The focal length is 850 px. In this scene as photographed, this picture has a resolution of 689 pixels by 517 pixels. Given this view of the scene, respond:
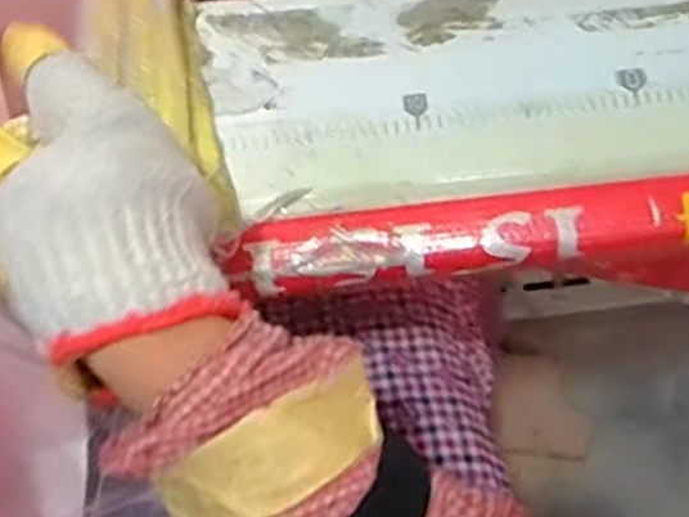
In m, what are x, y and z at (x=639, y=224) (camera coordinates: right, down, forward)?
(0.127, -0.015, 0.359)

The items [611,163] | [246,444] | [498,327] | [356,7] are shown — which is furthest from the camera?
[498,327]

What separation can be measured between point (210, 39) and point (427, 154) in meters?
0.123

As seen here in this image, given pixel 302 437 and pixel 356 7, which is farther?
pixel 356 7

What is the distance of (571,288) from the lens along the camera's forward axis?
42.24 inches

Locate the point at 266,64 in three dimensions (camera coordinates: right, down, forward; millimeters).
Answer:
(-37, -93, 400)

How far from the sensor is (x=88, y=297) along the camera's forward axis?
0.255 metres

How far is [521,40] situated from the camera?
1.272 feet

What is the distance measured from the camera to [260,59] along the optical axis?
0.402 metres

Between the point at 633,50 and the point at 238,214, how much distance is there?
0.647 ft

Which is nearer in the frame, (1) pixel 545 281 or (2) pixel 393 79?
(2) pixel 393 79

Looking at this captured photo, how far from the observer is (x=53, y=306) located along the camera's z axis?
0.844ft

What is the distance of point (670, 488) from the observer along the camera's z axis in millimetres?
991

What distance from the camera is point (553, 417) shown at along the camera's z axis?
1.053 meters

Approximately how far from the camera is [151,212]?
10.52 inches

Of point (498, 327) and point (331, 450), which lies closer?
point (331, 450)

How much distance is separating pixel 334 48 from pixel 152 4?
87 millimetres

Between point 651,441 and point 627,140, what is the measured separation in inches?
28.68

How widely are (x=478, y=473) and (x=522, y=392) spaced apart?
1.936 ft

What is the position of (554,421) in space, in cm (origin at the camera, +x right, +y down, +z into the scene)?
(25.6, 19.3, 105.2)

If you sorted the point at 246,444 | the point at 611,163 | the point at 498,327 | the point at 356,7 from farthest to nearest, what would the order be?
the point at 498,327 → the point at 356,7 → the point at 611,163 → the point at 246,444

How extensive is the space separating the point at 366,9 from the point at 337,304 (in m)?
0.216

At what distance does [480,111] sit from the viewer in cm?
38.2
